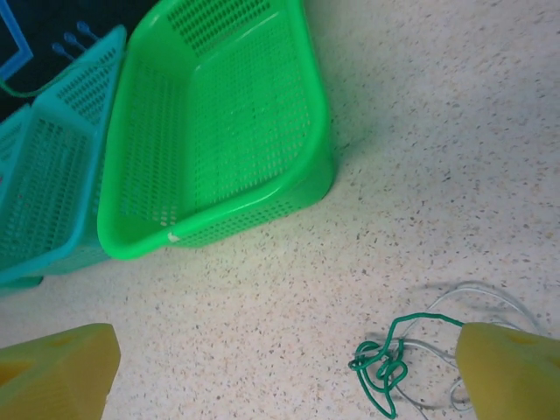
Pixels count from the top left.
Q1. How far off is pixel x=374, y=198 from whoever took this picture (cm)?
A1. 30.5 cm

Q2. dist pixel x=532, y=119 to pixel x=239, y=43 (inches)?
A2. 15.4 in

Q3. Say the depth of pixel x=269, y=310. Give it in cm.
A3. 32.3 cm

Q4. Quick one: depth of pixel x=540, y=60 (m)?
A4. 0.271 m

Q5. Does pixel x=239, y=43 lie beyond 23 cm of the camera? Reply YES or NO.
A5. YES

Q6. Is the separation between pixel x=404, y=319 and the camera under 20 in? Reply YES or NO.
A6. YES

